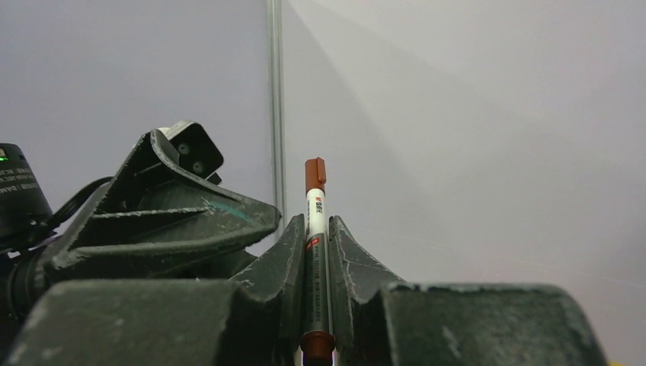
Prompt: How far does the camera sit from the spot at (x=494, y=263)? Tell me briefly.
Response: 679 mm, roughly.

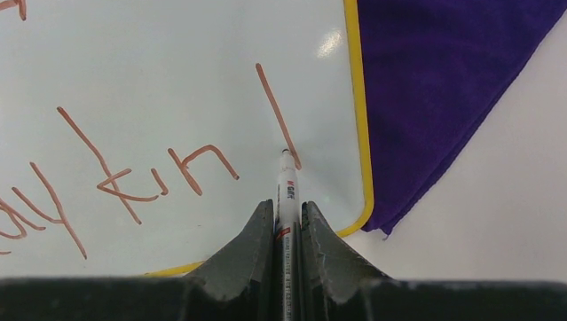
Prompt: How far does the camera sit from the spot at (x=129, y=289)? Tell me briefly.
Response: 35 mm, roughly.

